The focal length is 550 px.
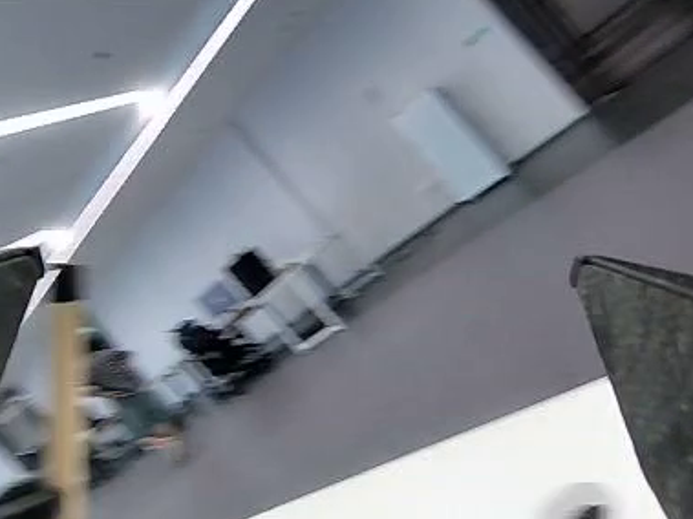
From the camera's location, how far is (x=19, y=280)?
8.4cm

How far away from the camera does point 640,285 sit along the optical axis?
0.079 metres

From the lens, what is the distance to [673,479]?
2.90 inches

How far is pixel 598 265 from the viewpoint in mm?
90

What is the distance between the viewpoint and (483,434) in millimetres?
503

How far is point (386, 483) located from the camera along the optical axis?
1.802 ft
